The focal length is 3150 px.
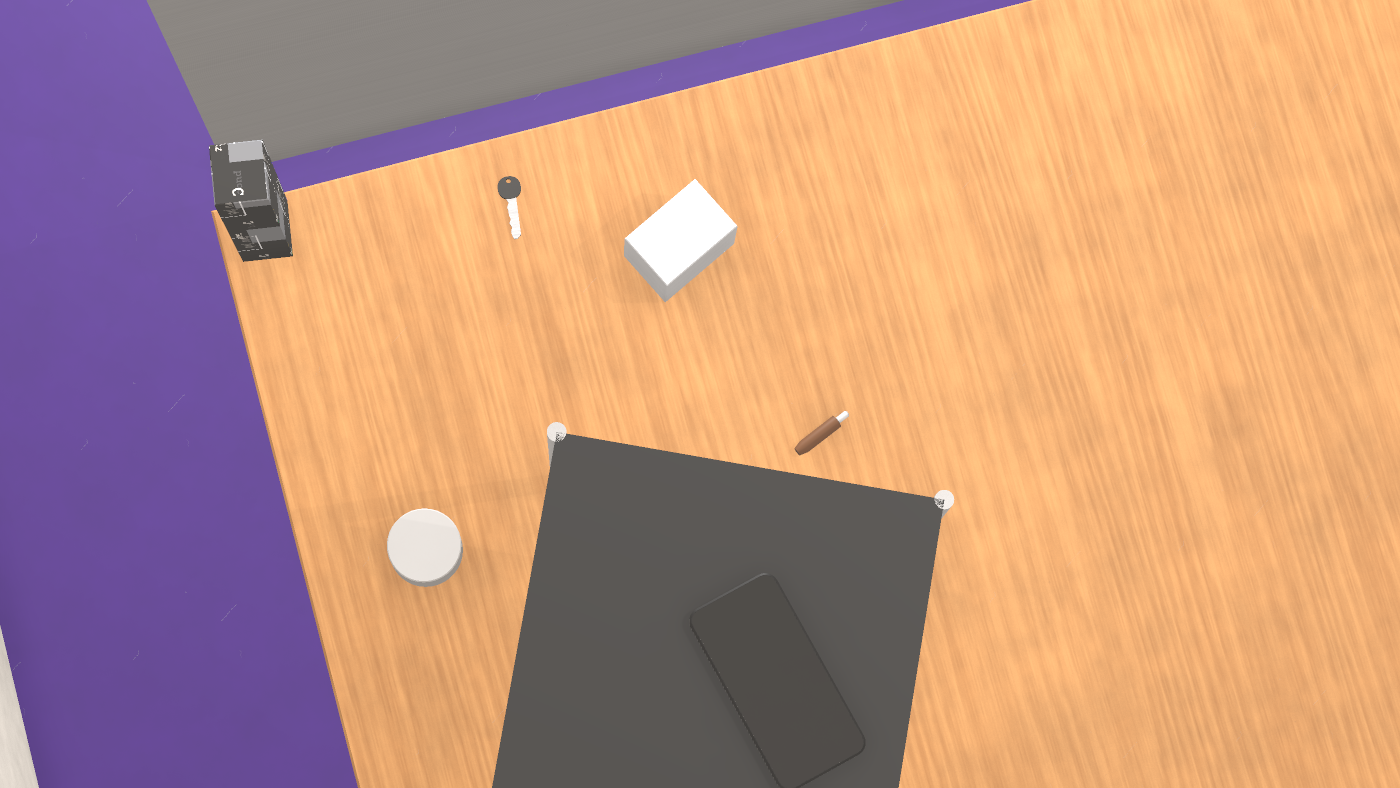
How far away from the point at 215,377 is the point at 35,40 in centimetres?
39.4

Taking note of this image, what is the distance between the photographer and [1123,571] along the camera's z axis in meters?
2.50

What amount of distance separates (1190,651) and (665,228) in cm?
53.3

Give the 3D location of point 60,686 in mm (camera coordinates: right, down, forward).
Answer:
(-623, 285, 3069)

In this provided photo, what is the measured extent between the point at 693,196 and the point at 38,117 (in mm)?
961

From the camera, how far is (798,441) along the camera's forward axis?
2513 mm

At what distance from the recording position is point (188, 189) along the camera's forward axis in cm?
315.9

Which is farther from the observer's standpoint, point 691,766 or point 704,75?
point 704,75

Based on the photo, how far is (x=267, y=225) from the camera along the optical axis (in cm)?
241.2

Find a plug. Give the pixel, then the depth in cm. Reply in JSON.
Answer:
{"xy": [820, 433], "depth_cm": 250.4}

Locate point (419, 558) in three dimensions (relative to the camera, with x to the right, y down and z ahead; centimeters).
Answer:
(-21.8, 12.8, 245.4)

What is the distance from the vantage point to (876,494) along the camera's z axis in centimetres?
226.0

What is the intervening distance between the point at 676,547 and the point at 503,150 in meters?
0.45

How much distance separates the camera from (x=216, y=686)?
3.07 meters

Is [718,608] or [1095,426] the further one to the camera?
[1095,426]

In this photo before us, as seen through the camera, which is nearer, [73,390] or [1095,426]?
[1095,426]

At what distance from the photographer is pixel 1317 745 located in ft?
8.15

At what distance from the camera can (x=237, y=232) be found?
2.42 m

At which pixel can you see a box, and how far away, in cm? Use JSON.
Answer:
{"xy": [680, 240], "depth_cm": 247.3}
